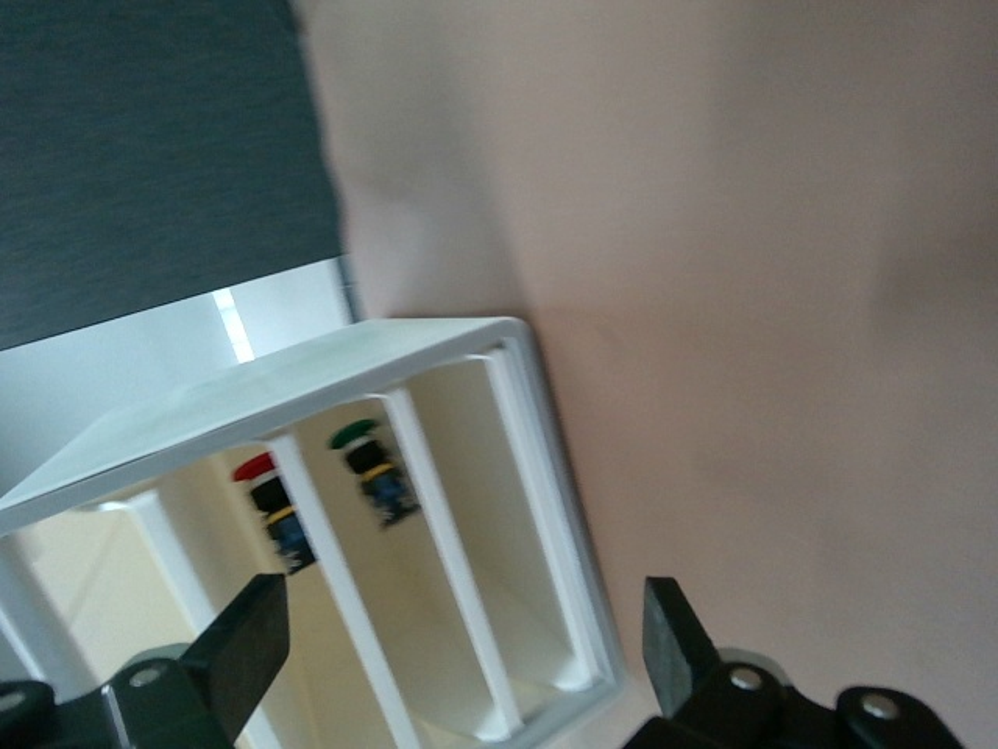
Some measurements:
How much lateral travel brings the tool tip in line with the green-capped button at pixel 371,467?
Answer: Left: 85 mm
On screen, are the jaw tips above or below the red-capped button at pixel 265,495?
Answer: Below
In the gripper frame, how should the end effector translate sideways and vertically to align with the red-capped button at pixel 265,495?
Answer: Left: 140 mm; down: 29 mm
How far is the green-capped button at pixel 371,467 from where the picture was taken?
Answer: 435 mm
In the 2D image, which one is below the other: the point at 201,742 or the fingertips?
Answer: The point at 201,742
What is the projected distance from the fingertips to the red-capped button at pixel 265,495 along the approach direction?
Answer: 214 mm
